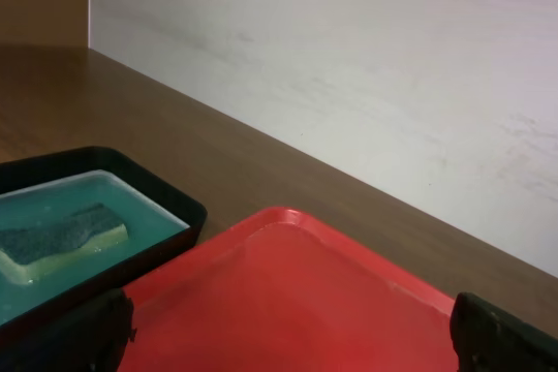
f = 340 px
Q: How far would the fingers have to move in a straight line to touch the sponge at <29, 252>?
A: 0.278 m
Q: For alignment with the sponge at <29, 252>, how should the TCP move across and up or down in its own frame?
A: 0.214 m left, 0.093 m down
